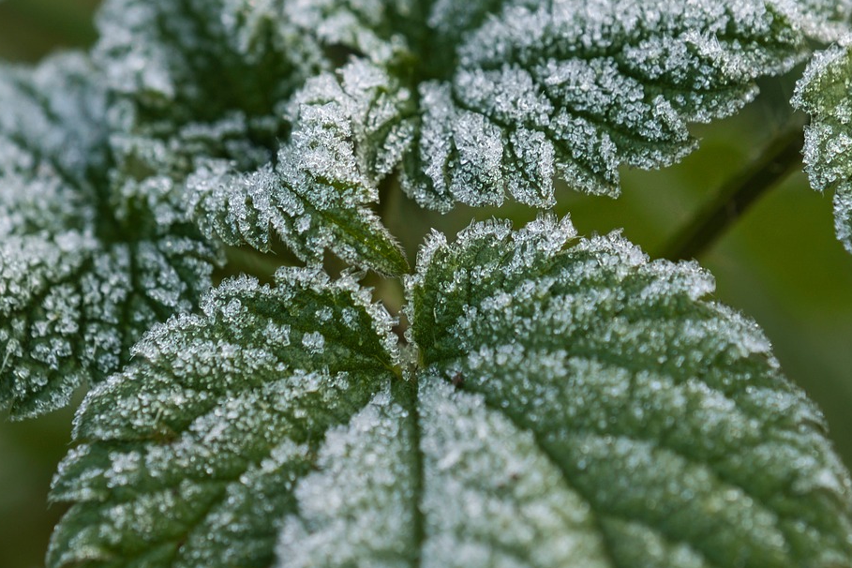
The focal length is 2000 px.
For the plant stem at pixel (739, 196), the width is 0.002 meters.
The depth of the plant stem at pixel (739, 196) is 0.109 meters.
